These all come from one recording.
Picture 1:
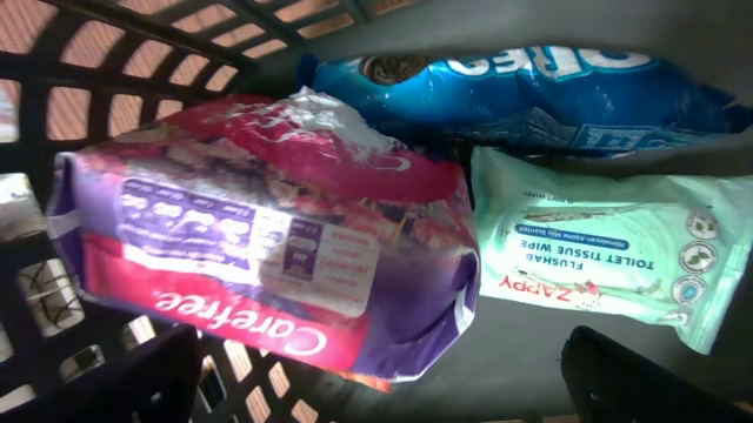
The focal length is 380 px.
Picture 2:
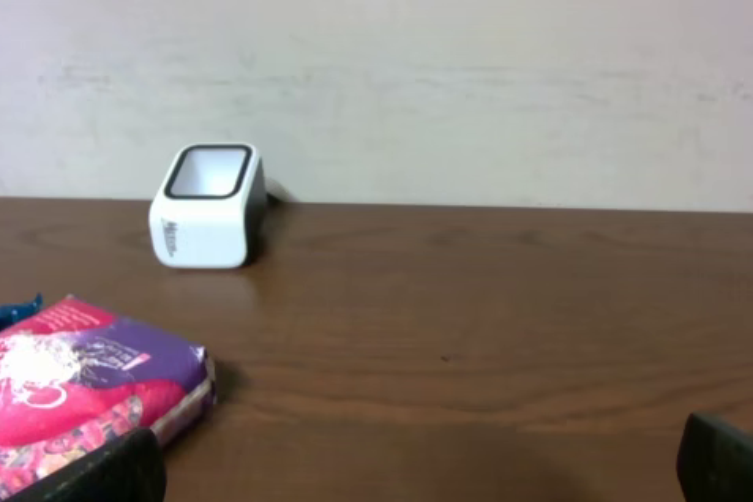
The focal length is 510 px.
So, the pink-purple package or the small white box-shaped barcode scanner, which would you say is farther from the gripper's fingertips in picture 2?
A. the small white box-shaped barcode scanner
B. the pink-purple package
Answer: A
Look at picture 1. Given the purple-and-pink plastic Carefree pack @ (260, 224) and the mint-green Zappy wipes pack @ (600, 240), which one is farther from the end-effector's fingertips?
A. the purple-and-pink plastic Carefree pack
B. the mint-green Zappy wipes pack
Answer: B
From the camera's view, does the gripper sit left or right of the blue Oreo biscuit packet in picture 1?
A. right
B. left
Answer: B
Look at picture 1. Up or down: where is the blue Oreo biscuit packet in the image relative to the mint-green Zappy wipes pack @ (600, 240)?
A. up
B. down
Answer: A
